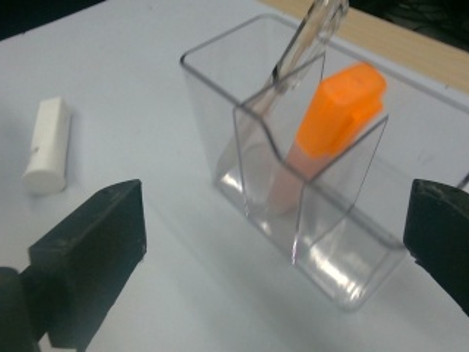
Determine the physical width of the orange cap. (Unit: millimeters) Use a full sentence.
A gripper closing on the orange cap needs an opening of about 21 millimetres.
how long the orange cap is in millimeters? Use a full sentence.
Taking its longest dimension, the orange cap measures about 41 millimetres.
What distance separates the orange cap from the camera in millimeters? Use a full sentence.
Judging by eye, the orange cap is 109 millimetres from the camera.
